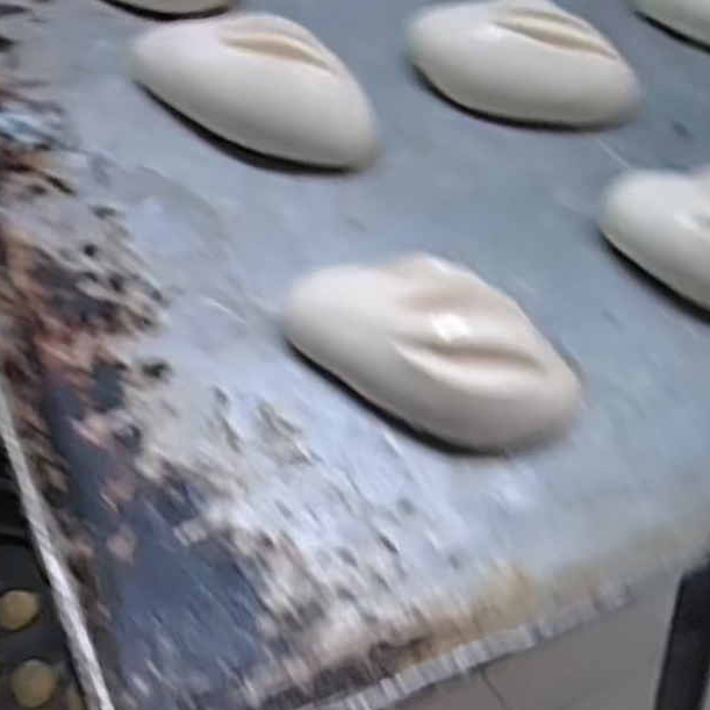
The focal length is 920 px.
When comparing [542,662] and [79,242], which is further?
[542,662]

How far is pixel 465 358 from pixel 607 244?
80 millimetres

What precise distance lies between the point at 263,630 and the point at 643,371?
0.124m

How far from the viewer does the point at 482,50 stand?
0.962 ft

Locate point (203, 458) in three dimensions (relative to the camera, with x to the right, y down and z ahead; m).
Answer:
(-0.035, 0.024, 0.222)

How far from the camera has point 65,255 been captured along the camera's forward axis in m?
0.248

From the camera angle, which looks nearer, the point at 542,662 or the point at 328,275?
the point at 328,275

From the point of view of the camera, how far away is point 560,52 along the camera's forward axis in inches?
11.39

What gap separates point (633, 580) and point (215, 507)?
9.8cm

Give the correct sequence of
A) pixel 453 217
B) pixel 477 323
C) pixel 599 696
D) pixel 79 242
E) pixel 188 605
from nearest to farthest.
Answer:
pixel 188 605 < pixel 477 323 < pixel 79 242 < pixel 453 217 < pixel 599 696

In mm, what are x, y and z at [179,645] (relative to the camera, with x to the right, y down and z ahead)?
(-36, 60, 195)

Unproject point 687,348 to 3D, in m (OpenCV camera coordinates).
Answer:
(0.094, -0.002, 0.256)

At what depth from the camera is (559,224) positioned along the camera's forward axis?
277 mm

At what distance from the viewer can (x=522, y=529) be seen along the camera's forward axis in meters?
0.219

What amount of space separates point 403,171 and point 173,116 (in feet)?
0.236

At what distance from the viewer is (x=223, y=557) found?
207mm

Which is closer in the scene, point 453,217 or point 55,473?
point 55,473

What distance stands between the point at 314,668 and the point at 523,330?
9.1 centimetres

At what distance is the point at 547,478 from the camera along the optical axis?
22.9 cm

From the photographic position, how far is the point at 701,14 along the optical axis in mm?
333

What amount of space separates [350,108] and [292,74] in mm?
19

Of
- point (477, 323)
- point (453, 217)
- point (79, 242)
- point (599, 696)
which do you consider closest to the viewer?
point (477, 323)

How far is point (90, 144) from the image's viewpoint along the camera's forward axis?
0.900ft
